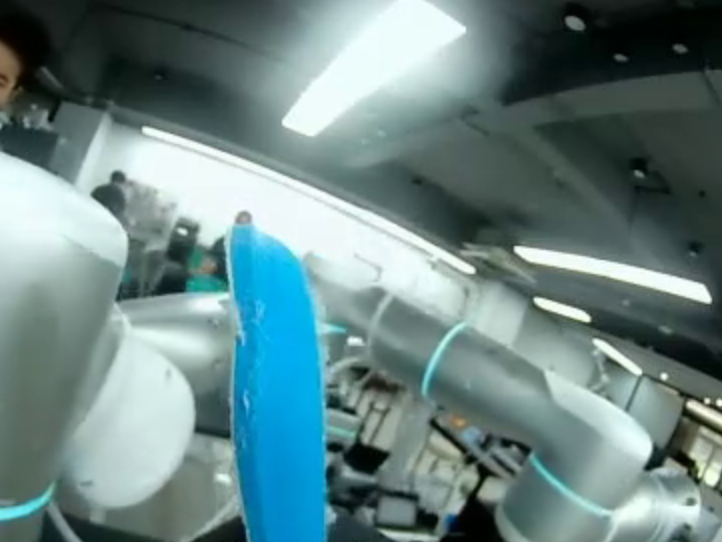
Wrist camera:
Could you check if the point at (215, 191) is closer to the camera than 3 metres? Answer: No.
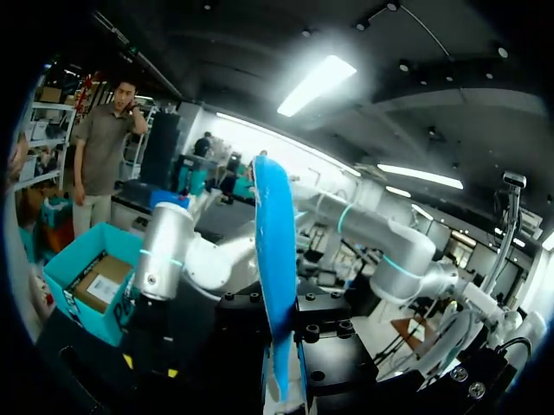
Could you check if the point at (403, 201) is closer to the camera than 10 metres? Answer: Yes.
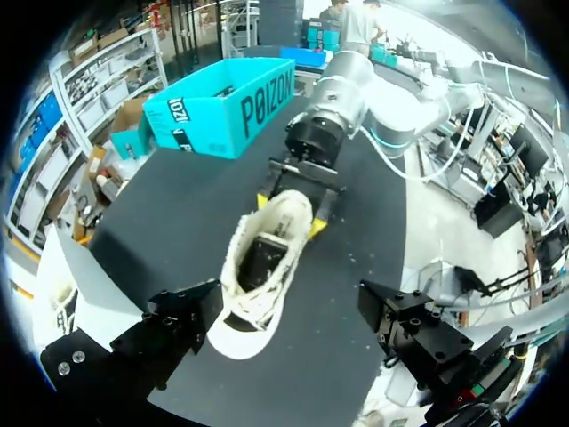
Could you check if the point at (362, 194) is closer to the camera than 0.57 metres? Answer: Yes.
